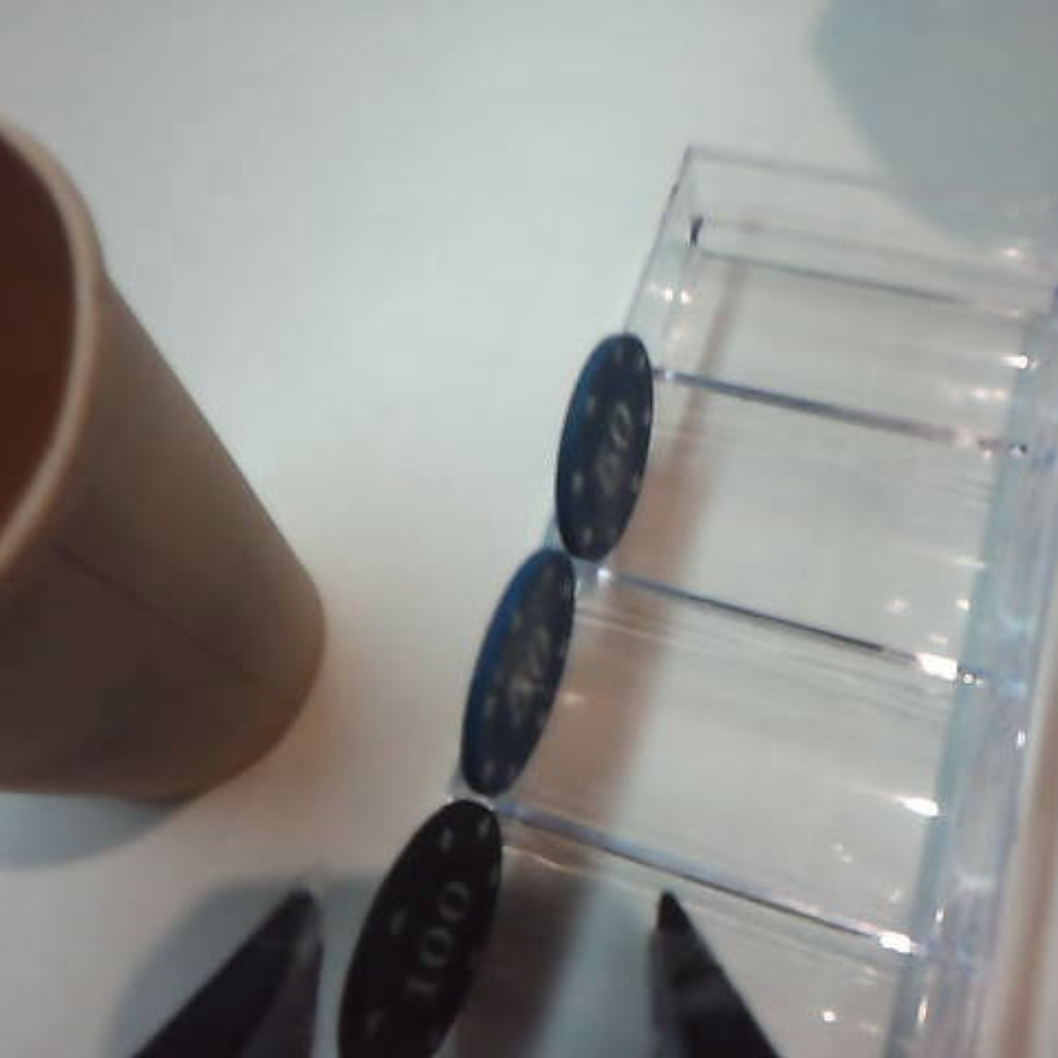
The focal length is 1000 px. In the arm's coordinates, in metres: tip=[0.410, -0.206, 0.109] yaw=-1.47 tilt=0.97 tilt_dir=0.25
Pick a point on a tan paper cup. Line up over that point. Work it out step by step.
Tan paper cup: pixel (98, 664)
Spot straight below the gripper: (602, 968)
Error right in the image ≈ -0.045 m
Error up in the image ≈ 0.028 m
Image right, in the arm's axes = (cos(yaw), sin(yaw)) = (cos(-1.47), sin(-1.47)) = (0.101, -0.995)
Image up, in the arm's axes = (-sin(yaw), cos(yaw)) = (0.995, 0.101)
Move = error right * image right + error up * image up = -0.045 * (0.101, -0.995) + 0.028 * (0.995, 0.101) = (0.023, 0.048) m
Goal = tip + move = (0.410, -0.206) + (0.023, 0.048) = (0.433, -0.158) m
Distance to move = sqrt(0.023^2 + 0.048^2) = 0.053 m
Lined up already (within 0.02 m)? 0.053 >= 0.02, so no
